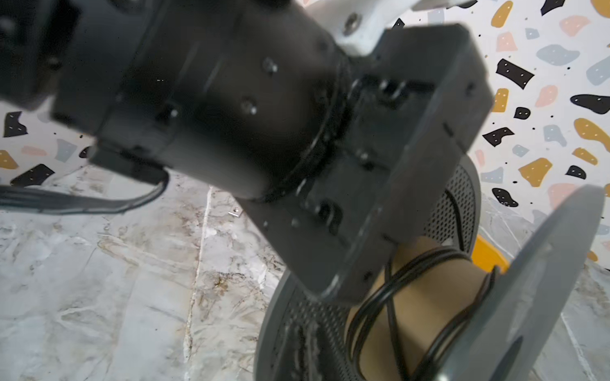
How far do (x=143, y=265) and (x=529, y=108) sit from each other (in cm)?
63.5

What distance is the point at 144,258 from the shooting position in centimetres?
40.3

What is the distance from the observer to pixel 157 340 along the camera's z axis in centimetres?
34.4

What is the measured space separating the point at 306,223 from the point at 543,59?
1.691 feet

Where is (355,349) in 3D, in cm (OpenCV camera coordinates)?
(2.7, 7.9, 15.1)

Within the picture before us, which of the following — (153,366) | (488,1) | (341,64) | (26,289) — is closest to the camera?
(341,64)

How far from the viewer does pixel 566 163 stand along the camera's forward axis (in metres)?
0.45

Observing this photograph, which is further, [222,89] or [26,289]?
[26,289]

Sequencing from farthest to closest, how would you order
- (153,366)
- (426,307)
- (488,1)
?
(488,1) → (153,366) → (426,307)

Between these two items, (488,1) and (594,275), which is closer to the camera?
(488,1)

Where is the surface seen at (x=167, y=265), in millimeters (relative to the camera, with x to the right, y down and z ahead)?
(-196, 99, 399)

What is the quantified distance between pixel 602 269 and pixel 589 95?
273 millimetres

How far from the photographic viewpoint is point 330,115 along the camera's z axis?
0.07 metres

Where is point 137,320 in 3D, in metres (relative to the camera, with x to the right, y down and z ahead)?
(-0.211, 0.152, 0.355)

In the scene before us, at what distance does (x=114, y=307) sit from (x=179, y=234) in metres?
0.12

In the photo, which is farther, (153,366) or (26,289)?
(26,289)

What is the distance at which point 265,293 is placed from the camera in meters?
0.39

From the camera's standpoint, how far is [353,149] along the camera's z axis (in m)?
0.07

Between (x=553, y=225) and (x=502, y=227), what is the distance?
492mm

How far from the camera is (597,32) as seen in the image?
0.35 meters

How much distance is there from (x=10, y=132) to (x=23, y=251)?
0.20 m

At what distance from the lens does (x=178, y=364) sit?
33.1 cm

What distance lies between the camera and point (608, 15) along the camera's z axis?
337 mm
